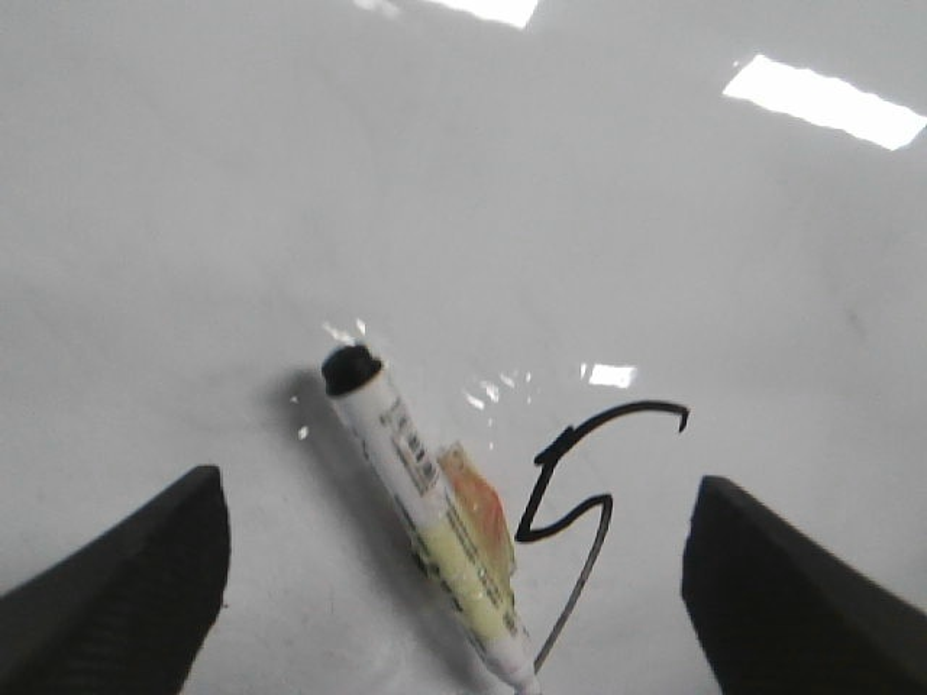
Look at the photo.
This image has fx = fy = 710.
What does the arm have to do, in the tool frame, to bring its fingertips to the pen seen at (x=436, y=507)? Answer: 0.6 cm left; 4.4 cm down; 6.6 cm forward
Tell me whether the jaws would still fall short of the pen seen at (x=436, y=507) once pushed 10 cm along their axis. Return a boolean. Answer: false
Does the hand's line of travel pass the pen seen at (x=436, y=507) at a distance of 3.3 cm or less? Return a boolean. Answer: false
